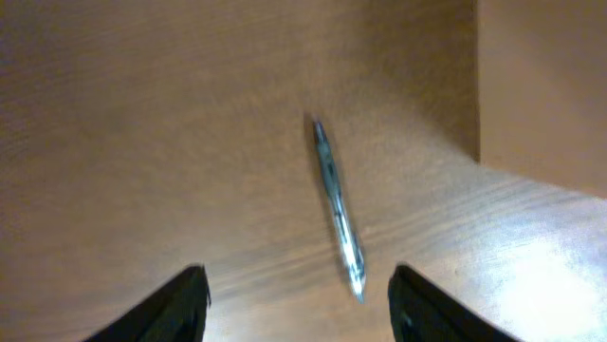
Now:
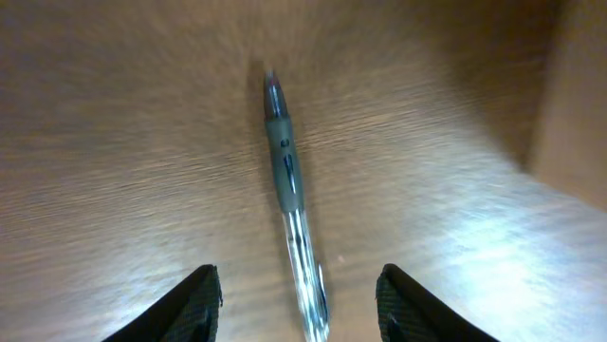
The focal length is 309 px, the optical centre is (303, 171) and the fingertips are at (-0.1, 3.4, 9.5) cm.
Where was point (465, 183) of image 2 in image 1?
[441, 173]
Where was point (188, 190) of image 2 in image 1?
[270, 191]
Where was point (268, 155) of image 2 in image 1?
[318, 165]
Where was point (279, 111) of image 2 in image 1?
[322, 140]
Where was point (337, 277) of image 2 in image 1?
[366, 243]
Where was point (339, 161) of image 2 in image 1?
[359, 165]
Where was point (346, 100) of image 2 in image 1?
[359, 129]
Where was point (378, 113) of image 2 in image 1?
[379, 135]
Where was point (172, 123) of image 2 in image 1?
[261, 152]
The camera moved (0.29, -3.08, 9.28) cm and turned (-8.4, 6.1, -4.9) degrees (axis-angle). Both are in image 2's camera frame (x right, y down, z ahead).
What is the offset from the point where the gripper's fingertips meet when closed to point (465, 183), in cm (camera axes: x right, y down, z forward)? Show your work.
Same point in image 1: (441, 173)
Lens distortion: small
Corrected for the turn = (441, 173) rotated by (8.4, -6.1, 4.9) degrees = (405, 138)
Disparity in x = 405 − 465 = -60 px
Pixels from centre = 405 − 303 = 102 px
Depth = (focal length × move right − pixels from centre × move ahead) ÷ disparity = (309 × 0.29 − 102 × 9.28) ÷ (-60) = (89.61 − 946.56) ÷ (-60) = -856.95 ÷ (-60) = 14.3 cm
Right of the camera = (x − centre x) × depth ÷ focal length = (465 − 303) × 14.3 ÷ 309 = 7.5 cm
Down from the camera = (y − centre y) × depth ÷ focal length = (183 − 171) × 14.3 ÷ 309 = 0.6 cm
From the fingertips = (right, down, depth) − fingertips = (7.5, 0.6, 14.3) − (-0.1, 3.4, 9.5) = (7.6, -2.8, 4.8) cm
Between the fingers? no
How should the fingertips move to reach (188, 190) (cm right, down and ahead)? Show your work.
Same point in image 1: (270, 191)
Lens distortion: small
Corrected for the turn = (270, 191) rotated by (8.4, -6.1, 4.9) degrees = (236, 141)
Disparity in y = 141 − 190 = -49 px
Pixels from centre = 141 − 171 = -30 px
Depth = (focal length × move down − pixels from centre × move ahead) ÷ disparity = (309 × (-3.08) − (-30) × 9.28) ÷ (-49) = (-951.72 − (-278.4)) ÷ (-49) = -673.32 ÷ (-49) = 13.7 cm
Right of the camera = (x − centre x) × depth ÷ focal length = (188 − 303) × 13.7 ÷ 309 = -5.1 cm
Down from the camera = (y − centre y) × depth ÷ focal length = (190 − 171) × 13.7 ÷ 309 = 0.8 cm
From the fingertips = (right, down, depth) − fingertips = (-5.1, 0.8, 13.7) − (-0.1, 3.4, 9.5) = (-5.0, -2.6, 4.2) cm
Between the fingers? no
